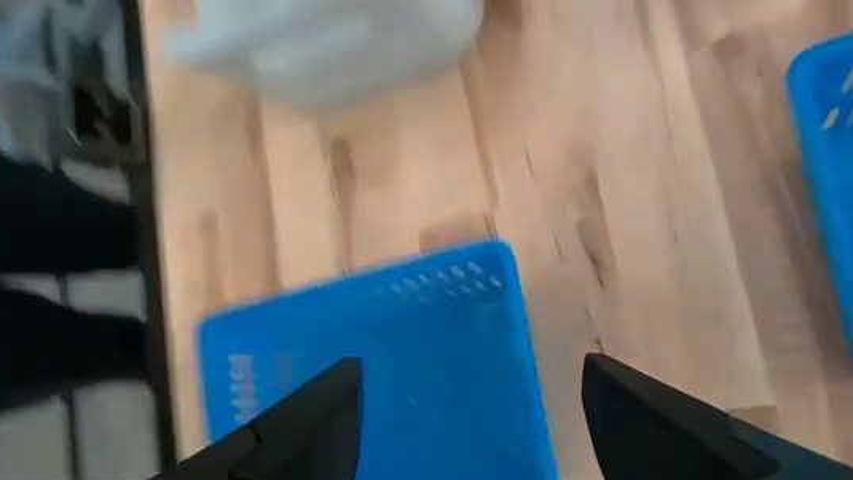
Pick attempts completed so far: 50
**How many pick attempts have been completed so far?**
50 pick attempts

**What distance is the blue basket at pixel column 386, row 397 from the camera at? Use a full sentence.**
The distance from the camera to the blue basket at pixel column 386, row 397 is 256mm.

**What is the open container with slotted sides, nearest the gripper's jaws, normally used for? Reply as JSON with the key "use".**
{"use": "holding or storing items"}

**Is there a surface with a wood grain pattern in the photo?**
Yes, there is a surface with a wood grain pattern.

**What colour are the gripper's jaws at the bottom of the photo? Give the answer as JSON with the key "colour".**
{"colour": "black"}

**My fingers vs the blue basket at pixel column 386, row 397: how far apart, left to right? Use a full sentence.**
Lining my fingers up with the blue basket at pixel column 386, row 397 takes a sideways move of 32mm left.

